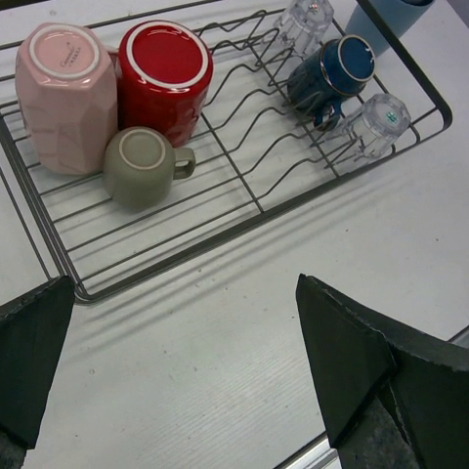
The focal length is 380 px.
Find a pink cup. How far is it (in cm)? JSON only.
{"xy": [65, 95], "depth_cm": 26.6}
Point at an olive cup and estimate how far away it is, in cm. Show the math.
Location: (140, 166)
Edges: (139, 127), (139, 210)
Size in the image = 210 - 127 = 83 px
True size: about 7.4 cm
Depth = focal length * true size / size in the image = 380 * 7.4 / 83 = 33.9 cm
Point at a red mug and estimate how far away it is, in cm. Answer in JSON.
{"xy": [165, 73], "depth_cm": 31.7}
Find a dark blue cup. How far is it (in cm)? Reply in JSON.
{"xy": [332, 70], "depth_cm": 38.7}
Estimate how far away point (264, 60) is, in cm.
49.0
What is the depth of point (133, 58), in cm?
31.3
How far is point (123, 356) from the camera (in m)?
0.340
